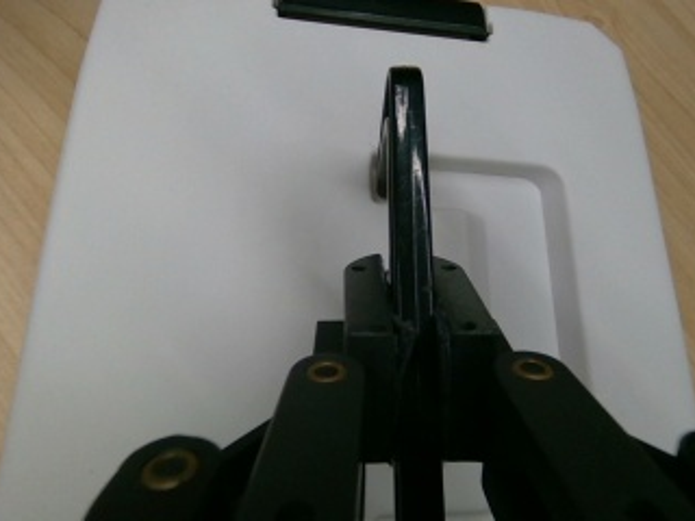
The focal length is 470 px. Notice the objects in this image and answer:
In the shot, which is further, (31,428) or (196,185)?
(196,185)

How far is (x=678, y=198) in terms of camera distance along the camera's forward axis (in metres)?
0.191

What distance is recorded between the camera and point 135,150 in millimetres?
150

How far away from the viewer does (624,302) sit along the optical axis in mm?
150

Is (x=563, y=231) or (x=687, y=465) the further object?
(x=563, y=231)

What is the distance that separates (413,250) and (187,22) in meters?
0.129

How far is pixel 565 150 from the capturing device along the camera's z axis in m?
0.166

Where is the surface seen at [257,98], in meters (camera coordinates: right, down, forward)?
(-0.030, -0.055, 0.161)

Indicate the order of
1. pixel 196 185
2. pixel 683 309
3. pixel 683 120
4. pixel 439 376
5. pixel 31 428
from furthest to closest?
pixel 683 120
pixel 683 309
pixel 196 185
pixel 31 428
pixel 439 376

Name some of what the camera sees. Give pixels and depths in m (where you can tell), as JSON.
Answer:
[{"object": "lid", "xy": [203, 218], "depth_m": 0.148}, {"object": "black latch", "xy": [385, 11]}]

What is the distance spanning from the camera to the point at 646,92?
0.202m

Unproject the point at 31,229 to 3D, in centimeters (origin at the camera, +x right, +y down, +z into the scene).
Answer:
(-10.1, -1.0, 15.2)

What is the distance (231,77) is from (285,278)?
0.247 ft

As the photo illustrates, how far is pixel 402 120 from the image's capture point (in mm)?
93

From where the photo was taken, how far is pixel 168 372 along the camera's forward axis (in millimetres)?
135

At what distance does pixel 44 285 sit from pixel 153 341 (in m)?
0.035

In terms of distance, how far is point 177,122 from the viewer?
155mm

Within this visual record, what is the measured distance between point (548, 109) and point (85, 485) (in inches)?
7.08
